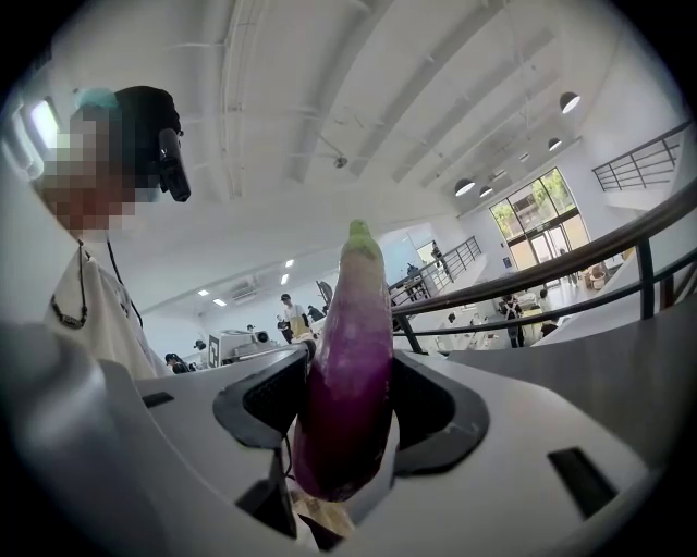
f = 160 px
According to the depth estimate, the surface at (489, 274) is 5.51 metres from the camera.
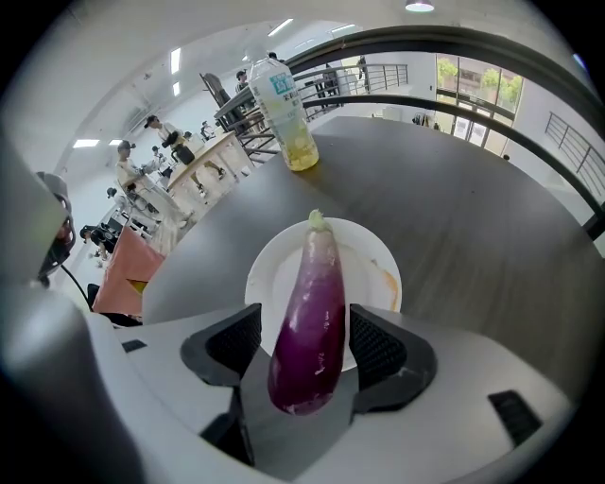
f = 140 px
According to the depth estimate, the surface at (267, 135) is 1.05 metres from the camera.
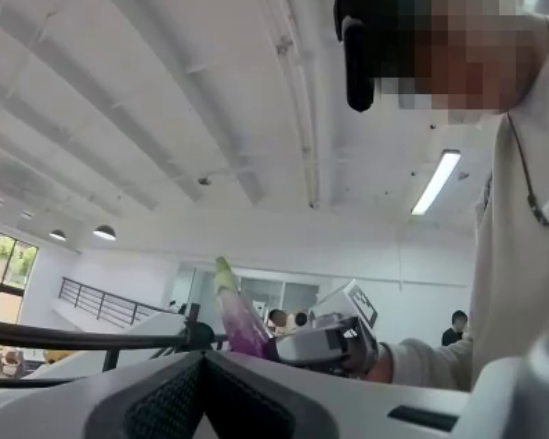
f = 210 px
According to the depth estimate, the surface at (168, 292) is 4.19 metres from the camera.
